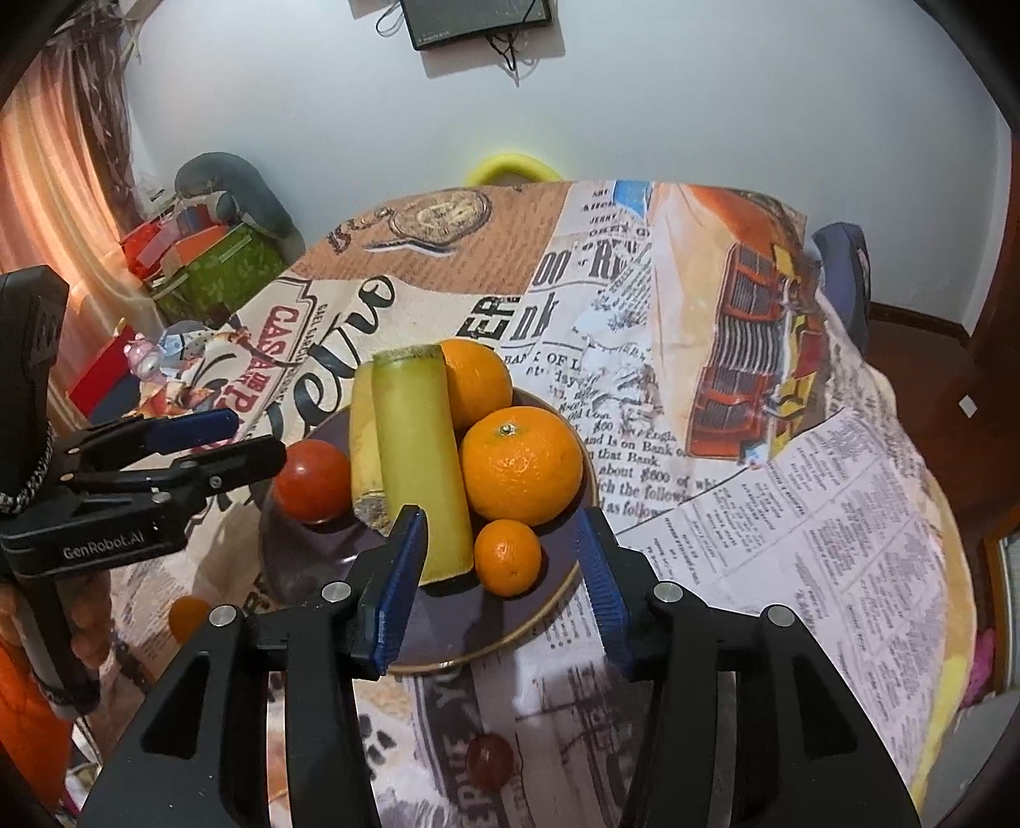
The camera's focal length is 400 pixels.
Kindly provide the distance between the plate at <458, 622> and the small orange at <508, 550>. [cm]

4.5

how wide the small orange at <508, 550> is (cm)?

3.0

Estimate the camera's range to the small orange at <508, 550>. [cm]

16.2

